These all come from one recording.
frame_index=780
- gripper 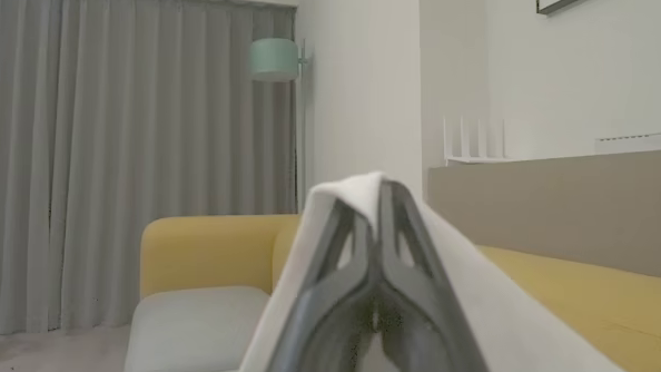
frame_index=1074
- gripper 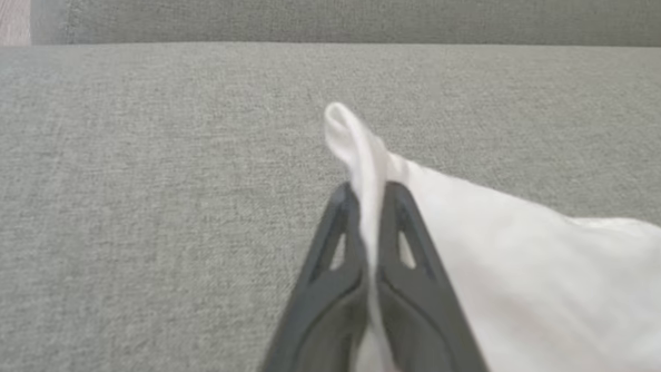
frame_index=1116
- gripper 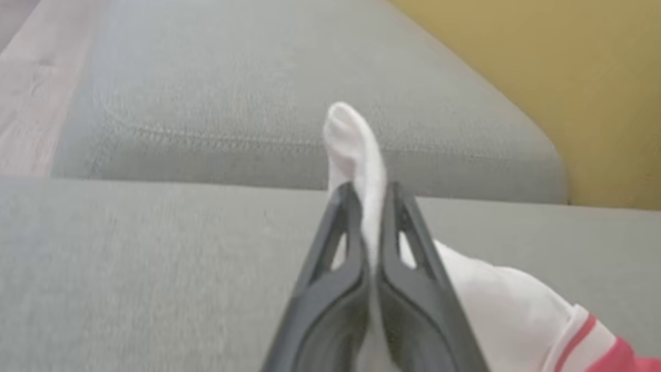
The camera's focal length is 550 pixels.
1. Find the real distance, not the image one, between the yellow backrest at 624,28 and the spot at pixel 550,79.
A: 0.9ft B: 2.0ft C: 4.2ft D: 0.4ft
D
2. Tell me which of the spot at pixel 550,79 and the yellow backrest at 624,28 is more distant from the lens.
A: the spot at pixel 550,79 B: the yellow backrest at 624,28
A
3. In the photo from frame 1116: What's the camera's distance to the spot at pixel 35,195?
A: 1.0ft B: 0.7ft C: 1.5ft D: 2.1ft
A
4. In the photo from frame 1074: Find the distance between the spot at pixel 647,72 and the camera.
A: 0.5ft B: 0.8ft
B
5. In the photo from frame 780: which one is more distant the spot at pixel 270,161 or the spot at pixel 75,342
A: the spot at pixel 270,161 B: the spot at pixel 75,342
A
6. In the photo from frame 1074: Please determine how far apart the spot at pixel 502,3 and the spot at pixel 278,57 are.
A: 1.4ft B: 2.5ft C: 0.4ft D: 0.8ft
D
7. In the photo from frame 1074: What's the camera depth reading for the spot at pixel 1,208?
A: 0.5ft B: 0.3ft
A
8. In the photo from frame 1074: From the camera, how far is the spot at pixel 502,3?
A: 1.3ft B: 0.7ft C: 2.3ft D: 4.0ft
A
